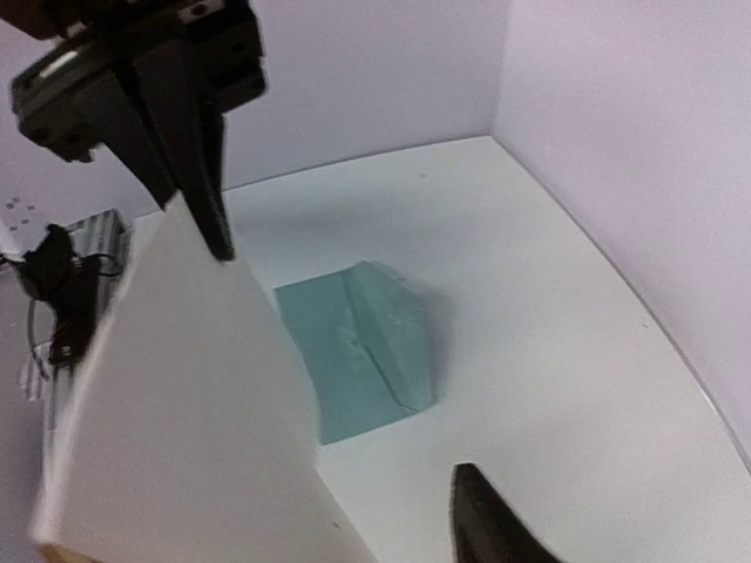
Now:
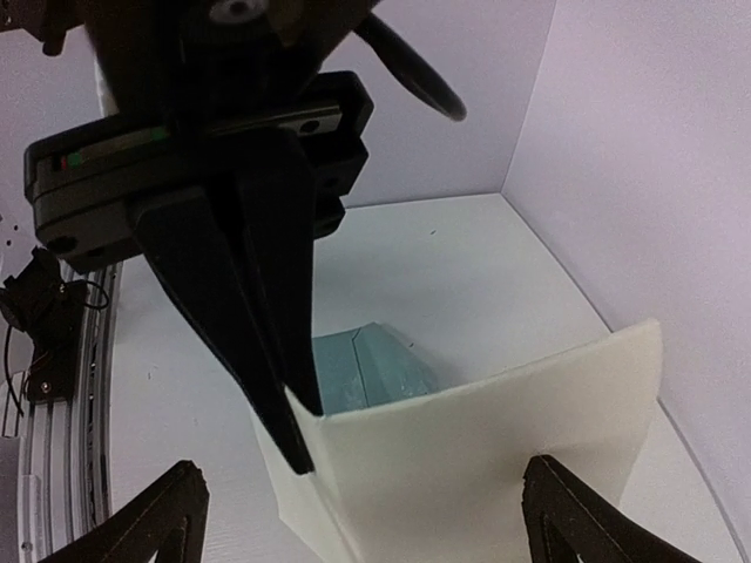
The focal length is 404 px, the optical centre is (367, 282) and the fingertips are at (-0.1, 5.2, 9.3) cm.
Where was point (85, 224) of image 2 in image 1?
[51, 116]
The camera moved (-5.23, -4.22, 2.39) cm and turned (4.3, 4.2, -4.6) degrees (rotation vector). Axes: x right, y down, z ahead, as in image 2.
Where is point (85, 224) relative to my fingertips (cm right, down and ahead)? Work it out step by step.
Match in image 1: (51, 116)
Lens distortion: too large to triangulate
Depth by eye ≈ 8.0 cm
Right of the camera ≈ -6.8 cm
Down from the camera ≈ -1.4 cm
Offset = (right, down, depth) − fingertips = (-6.8, -1.4, 8.0) − (-0.1, 5.2, 9.3) = (-6.7, -6.6, -1.3) cm
Between the fingers? no
